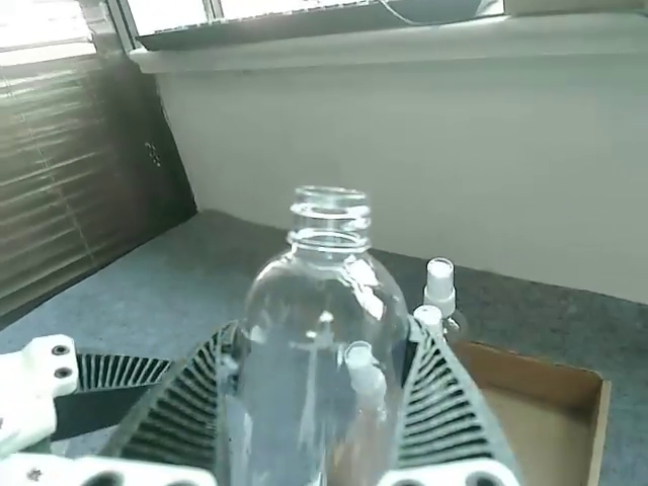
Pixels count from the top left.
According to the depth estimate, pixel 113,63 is 68.2 cm from the camera.
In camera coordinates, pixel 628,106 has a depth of 38.0 cm.
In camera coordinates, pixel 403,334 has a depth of 11.6 cm.
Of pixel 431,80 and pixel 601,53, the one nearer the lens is pixel 601,53.
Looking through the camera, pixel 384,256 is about 60.0 cm away.
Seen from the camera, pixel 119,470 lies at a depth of 6.9 cm.
